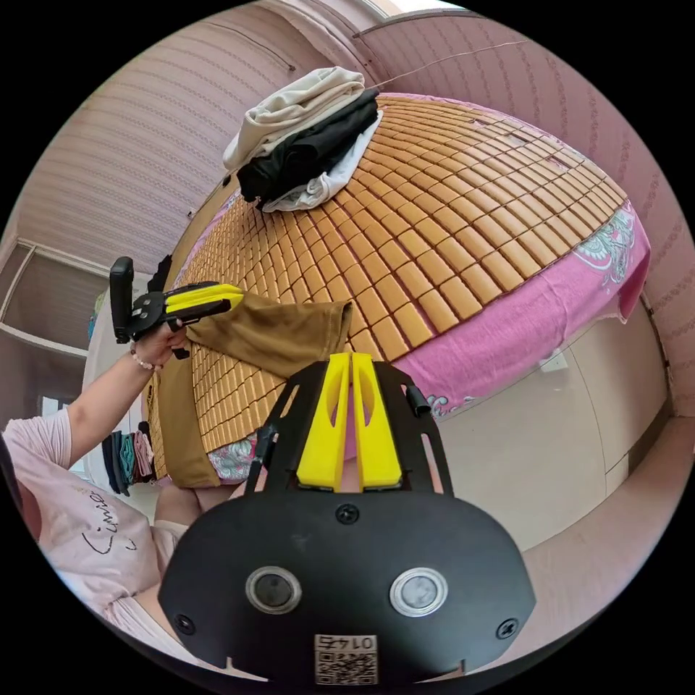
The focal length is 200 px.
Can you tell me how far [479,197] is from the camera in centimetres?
17.3

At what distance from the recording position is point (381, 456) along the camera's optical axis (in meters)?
0.064

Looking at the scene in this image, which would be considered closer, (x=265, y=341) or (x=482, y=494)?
(x=265, y=341)

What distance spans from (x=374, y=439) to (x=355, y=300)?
0.191 m

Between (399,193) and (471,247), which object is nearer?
(471,247)

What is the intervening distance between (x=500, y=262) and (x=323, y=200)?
30.6 cm

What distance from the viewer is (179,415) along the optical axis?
1.325 feet

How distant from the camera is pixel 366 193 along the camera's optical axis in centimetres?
26.5

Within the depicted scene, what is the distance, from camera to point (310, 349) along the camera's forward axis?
252 mm

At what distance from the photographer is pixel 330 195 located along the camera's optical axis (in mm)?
291

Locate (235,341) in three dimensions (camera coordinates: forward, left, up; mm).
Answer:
(339, 211, 25)

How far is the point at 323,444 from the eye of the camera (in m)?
0.068

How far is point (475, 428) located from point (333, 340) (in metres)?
0.660

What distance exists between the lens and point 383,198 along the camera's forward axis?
24.7 cm

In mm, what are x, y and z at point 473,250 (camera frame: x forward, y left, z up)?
(172, -129, 108)

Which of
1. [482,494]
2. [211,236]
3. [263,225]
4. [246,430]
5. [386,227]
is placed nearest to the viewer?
[386,227]

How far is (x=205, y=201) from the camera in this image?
1.091 m

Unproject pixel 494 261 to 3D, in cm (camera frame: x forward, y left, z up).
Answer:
(15.9, -14.4, 9.3)

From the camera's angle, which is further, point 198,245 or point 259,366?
point 198,245

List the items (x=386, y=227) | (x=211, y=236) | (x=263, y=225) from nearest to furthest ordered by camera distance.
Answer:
(x=386, y=227) < (x=263, y=225) < (x=211, y=236)

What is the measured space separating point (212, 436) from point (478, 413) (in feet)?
2.618

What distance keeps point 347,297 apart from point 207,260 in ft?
2.324

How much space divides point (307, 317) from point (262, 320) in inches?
3.64
